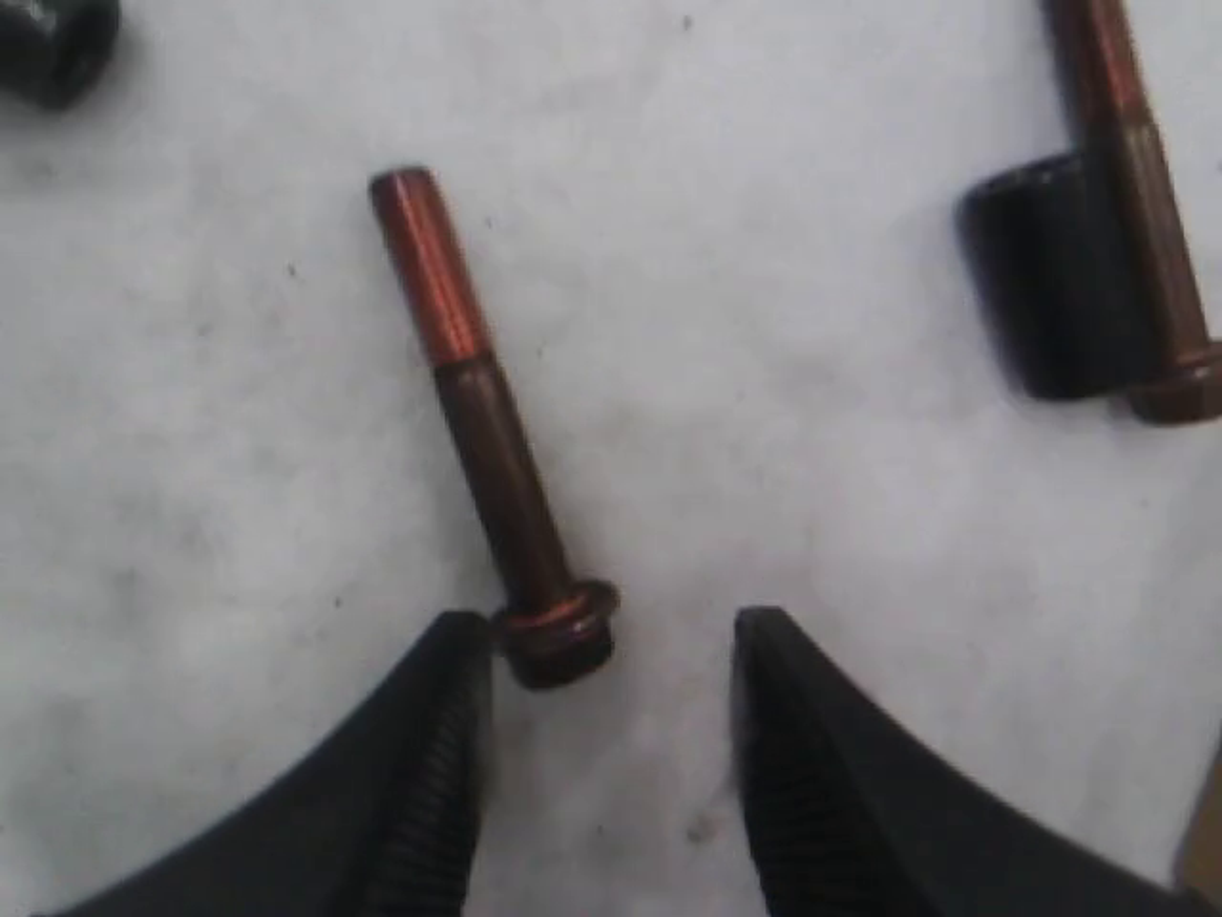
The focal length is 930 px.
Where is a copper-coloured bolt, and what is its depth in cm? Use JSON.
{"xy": [554, 625], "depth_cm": 12.5}
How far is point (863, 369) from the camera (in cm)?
14.3
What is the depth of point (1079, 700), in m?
0.16
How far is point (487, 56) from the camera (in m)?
0.13
